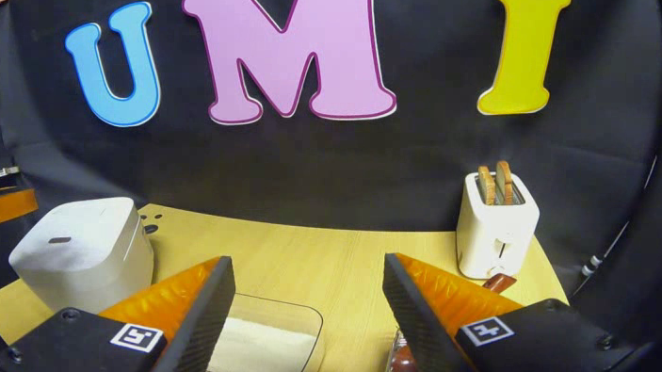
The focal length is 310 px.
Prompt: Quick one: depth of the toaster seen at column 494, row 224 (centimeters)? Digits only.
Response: 45.5

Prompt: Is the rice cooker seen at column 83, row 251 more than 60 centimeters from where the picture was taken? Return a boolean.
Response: False

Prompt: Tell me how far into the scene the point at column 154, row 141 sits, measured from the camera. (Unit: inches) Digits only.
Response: 24.6

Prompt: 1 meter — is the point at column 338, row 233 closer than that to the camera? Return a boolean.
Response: True

